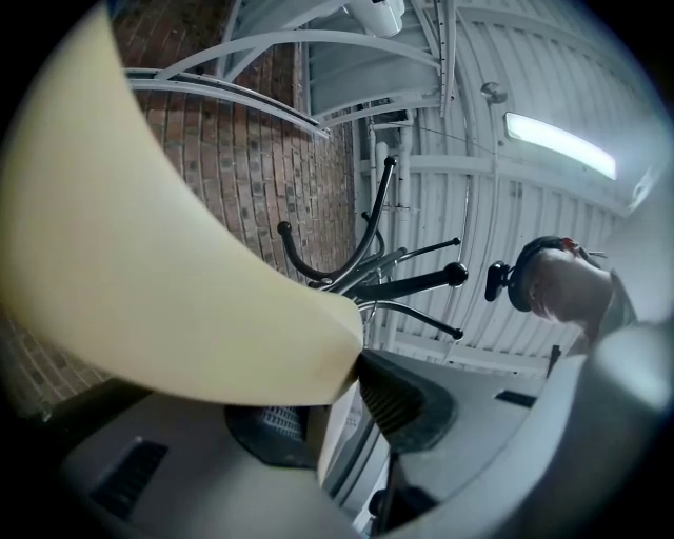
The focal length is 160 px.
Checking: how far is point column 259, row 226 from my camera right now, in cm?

61.0 centimetres

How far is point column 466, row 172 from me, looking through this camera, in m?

1.030 metres

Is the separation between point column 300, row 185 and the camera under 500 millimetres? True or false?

false

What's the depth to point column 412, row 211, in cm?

148.6 centimetres

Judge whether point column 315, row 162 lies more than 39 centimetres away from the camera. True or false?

true

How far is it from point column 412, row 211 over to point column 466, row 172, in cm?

62.8 centimetres

